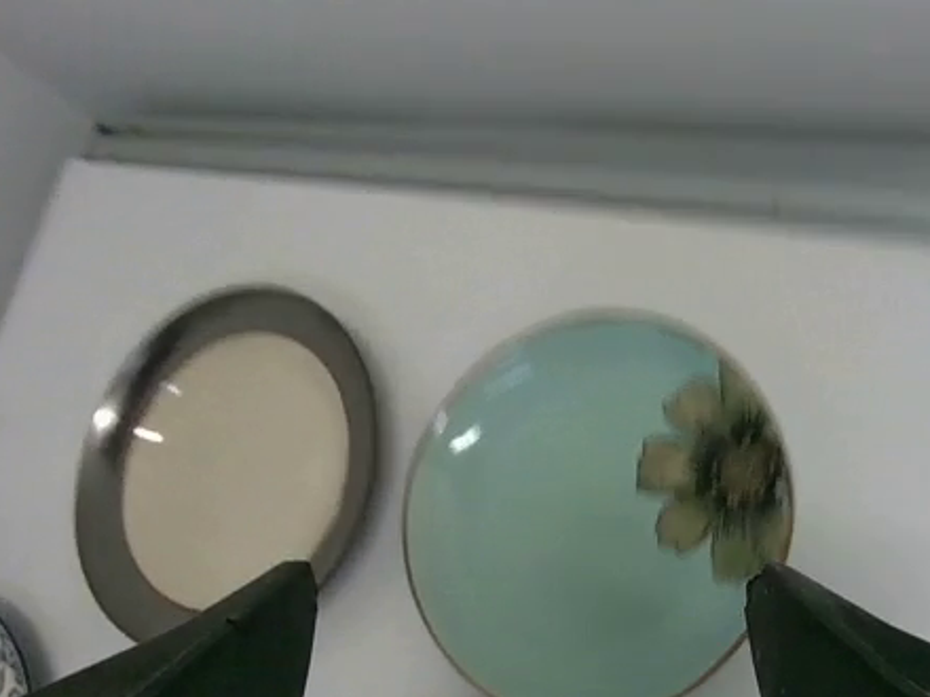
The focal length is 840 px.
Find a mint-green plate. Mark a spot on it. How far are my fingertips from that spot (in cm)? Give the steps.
Where the fingertips would meet: pixel (530, 579), depth ≈ 14.9 cm
Mint-green plate: pixel (584, 512), depth ≈ 42.2 cm
Ahead = object depth − fingertip depth = 42.2 − 14.9 = 27.3 cm
Right of the fingertips ≈ 2.2 cm
Down from the fingertips ≈ 0.6 cm
Total distance = √(ahead² + right² + down²) = √(27.3² + 2.2² + 0.6²) = 27.4 cm
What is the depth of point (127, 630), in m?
0.482
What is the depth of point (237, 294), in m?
0.525
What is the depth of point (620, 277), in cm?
44.8
